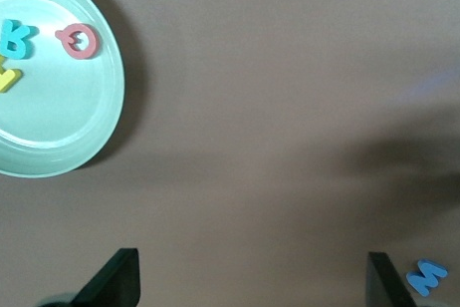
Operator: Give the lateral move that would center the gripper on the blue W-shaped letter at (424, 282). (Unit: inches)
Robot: 6.6 in right
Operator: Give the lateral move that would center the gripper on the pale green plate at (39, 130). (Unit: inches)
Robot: 8.8 in left
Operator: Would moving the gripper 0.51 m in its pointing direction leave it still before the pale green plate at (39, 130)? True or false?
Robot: False
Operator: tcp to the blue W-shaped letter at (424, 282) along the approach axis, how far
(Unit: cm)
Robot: 24.1 cm
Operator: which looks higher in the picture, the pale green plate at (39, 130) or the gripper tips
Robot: The pale green plate at (39, 130)
